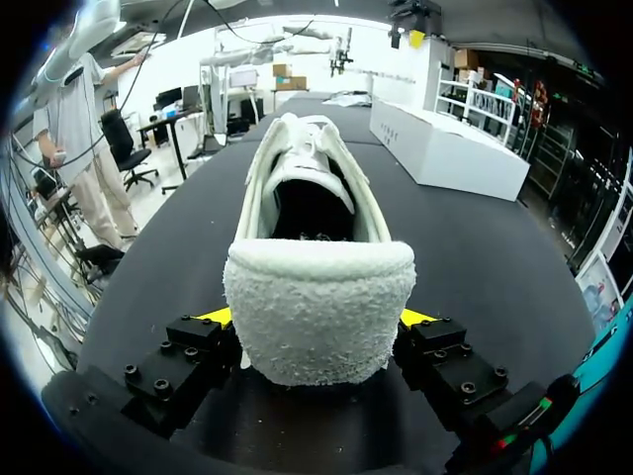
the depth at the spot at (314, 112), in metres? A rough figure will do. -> Its depth is about 0.80 m.
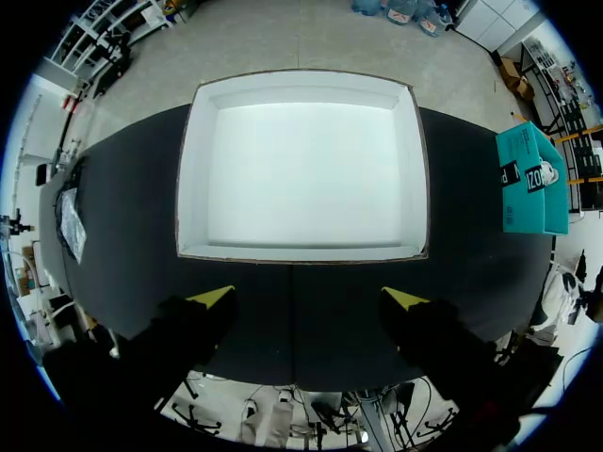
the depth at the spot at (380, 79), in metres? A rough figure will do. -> Its depth is about 0.25 m.
